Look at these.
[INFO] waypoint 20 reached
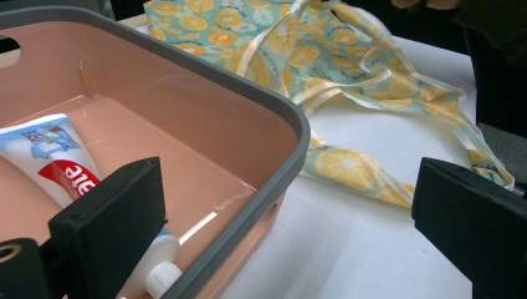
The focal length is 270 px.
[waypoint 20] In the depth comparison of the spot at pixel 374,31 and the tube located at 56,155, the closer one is the tube located at 56,155.
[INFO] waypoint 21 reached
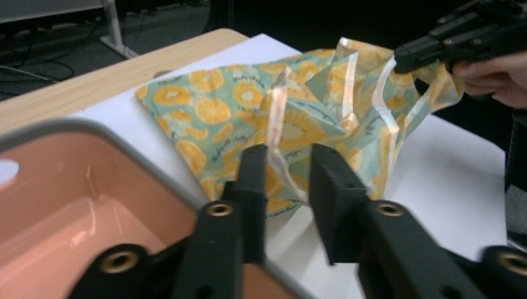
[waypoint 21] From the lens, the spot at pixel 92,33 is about 174.7cm away.
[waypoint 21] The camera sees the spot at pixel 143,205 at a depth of 21.7cm.
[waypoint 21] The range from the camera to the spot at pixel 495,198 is 35.4cm.
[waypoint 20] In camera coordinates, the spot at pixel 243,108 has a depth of 18.4cm.
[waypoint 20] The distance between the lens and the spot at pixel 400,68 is 33.6cm.
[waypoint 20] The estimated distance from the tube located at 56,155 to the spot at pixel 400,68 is 36.3cm.
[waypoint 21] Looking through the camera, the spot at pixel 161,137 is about 31.3cm away.
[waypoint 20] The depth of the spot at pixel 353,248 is 19.0cm.
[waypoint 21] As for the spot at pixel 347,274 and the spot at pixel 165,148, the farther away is the spot at pixel 165,148.
